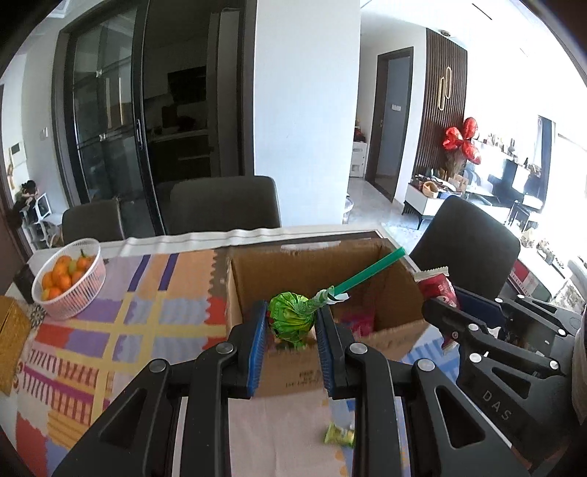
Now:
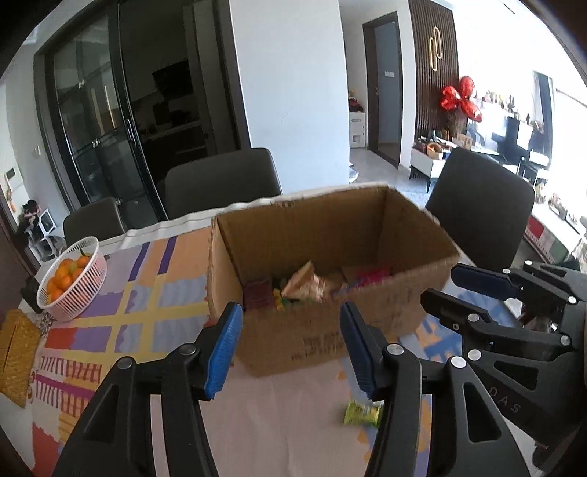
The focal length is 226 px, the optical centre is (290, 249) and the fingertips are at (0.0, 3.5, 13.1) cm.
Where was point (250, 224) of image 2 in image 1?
[259, 265]
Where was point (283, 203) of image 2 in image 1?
[290, 252]
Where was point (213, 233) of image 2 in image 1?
[228, 272]
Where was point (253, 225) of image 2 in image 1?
[262, 267]
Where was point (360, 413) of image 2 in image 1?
[339, 434]
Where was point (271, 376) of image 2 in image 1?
[264, 398]
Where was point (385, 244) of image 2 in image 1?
[373, 292]
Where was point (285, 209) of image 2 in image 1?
[292, 257]
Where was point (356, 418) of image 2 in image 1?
[335, 438]
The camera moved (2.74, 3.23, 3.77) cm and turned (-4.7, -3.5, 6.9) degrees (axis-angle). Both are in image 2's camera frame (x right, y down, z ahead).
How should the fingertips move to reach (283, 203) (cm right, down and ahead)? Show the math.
In image 1: (290, 252)
Lens distortion: small
Without the rotation = (290, 252) rotated by (4.7, 3.5, -6.9) degrees = (303, 233)
Disparity in y = 233 - 203 = 30 px
Pixels from centre = 233 - 249 = -16 px
Depth = (focal length × move down - pixels from centre × move ahead) / disparity = (226 × 3.23 - (-16) × 3.77) / 30 = (729.98 - (-60.32)) / 30 = 790.3 / 30 = 26.3 cm
Right of the camera = (x - centre x) × depth / focal length = (283 - 290) × 26.3 / 226 = -0.8 cm
Down from the camera = (y - centre y) × depth / focal length = (203 - 249) × 26.3 / 226 = -5.4 cm
From the fingertips = (right, down, depth) - fingertips = (-0.8, -5.4, 26.3) - (0.0, 3.5, 13.1) = (-0.8, -8.9, 13.2) cm
If I closed now, would that point be between the fingertips? no
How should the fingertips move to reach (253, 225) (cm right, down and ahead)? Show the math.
In image 1: (262, 267)
Lens distortion: small
Without the rotation = (262, 267) rotated by (4.7, 3.5, -6.9) degrees = (277, 251)
Disparity in y = 251 - 225 = 26 px
Pixels from centre = 251 - 249 = 2 px
Depth = (focal length × move down - pixels from centre × move ahead) / disparity = (226 × 3.23 - 2 × 3.77) / 26 = (729.98 - 7.54) / 26 = 722.44 / 26 = 27.8 cm
Right of the camera = (x - centre x) × depth / focal length = (253 - 290) × 27.8 / 226 = -4.6 cm
Down from the camera = (y - centre y) × depth / focal length = (225 - 249) × 27.8 / 226 = -3.0 cm
From the fingertips = (right, down, depth) - fingertips = (-4.6, -3.0, 27.8) - (0.0, 3.5, 13.1) = (-4.6, -6.5, 14.7) cm
If I closed now, would that point be between the fingertips? no
